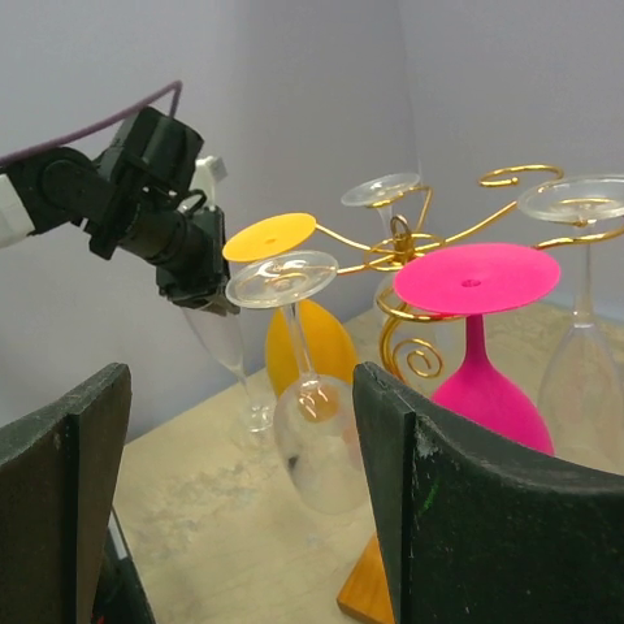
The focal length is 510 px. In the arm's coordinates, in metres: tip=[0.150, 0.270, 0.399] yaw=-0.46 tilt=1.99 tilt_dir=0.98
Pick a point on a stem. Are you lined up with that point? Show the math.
Stem: pixel (290, 311)
Where the gripper would land if it went straight down: below the image
Gap right in the image ≈ 0.012 m
Gap up in the image ≈ 0.142 m
Image right, in the arm's axes = (cos(yaw), sin(yaw)) = (cos(-0.46), sin(-0.46)) = (0.896, -0.444)
Image up, in the arm's axes = (-sin(yaw), cos(yaw)) = (0.444, 0.896)
Move = gap right × image right + gap up × image up = 0.012 × (0.896, -0.444) + 0.142 × (0.444, 0.896) = (0.074, 0.122) m
New position = tip + move = (0.150, 0.270) + (0.074, 0.122) = (0.224, 0.392) m
Length of the move = √(0.074² + 0.122²) = 0.143 m
Lined up (within 0.02 m)? 0.143 ≥ 0.02, so no
